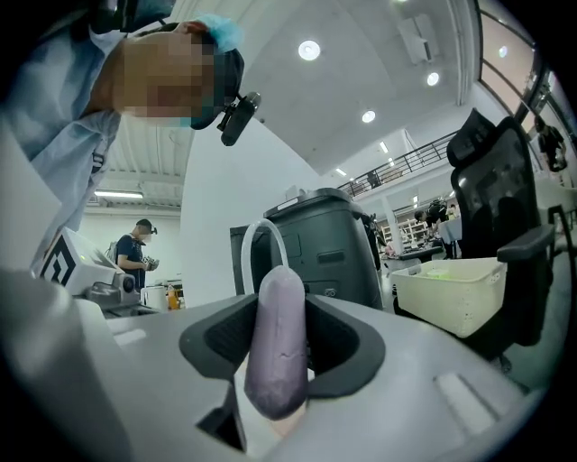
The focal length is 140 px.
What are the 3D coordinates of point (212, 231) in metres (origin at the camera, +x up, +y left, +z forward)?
(-0.022, 0.349, 0.588)

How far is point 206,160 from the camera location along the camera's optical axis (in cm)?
64.9

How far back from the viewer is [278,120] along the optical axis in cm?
402.0

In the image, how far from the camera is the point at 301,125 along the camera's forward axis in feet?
14.104

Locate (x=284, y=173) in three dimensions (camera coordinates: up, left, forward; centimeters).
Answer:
(96.2, 4.8, 236.8)

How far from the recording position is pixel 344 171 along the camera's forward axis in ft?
18.564

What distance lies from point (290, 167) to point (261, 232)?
192.3 centimetres

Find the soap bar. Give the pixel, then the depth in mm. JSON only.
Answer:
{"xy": [278, 352], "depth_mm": 68}

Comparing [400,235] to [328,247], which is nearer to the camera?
[328,247]

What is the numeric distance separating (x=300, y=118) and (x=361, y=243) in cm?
514.3

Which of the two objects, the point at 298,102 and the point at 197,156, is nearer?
the point at 197,156

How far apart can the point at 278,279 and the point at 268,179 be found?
7.115ft

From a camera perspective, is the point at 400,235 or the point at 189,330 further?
the point at 400,235

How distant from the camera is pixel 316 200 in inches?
24.81

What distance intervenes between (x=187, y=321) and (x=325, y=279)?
23.19 inches

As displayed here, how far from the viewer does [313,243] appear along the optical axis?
0.625 m

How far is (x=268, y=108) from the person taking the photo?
3.572 metres

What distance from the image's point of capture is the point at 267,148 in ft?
7.673
